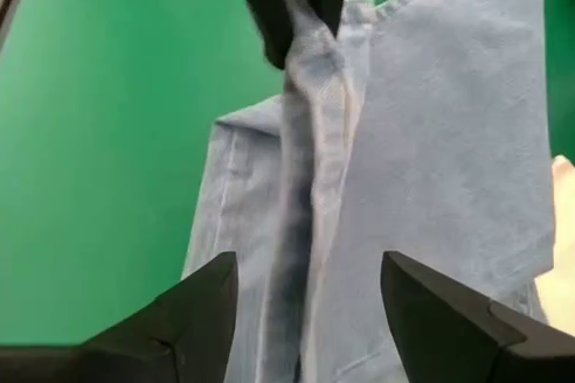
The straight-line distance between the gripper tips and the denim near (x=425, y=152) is 8 inches.
